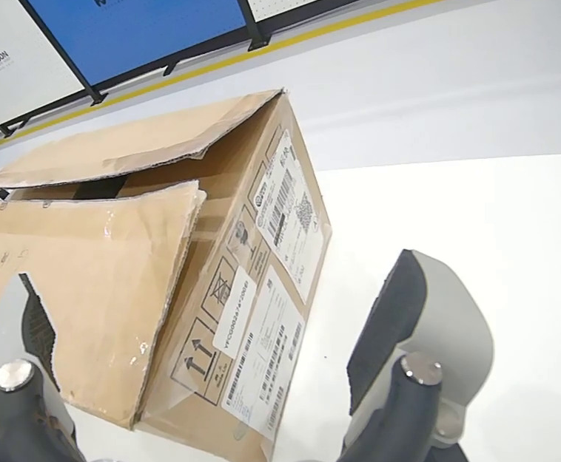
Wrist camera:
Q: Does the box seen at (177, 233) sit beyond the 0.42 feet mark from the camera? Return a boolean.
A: true
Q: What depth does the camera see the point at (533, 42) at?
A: 4.8 feet
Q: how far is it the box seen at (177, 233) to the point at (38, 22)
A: 10.1 feet
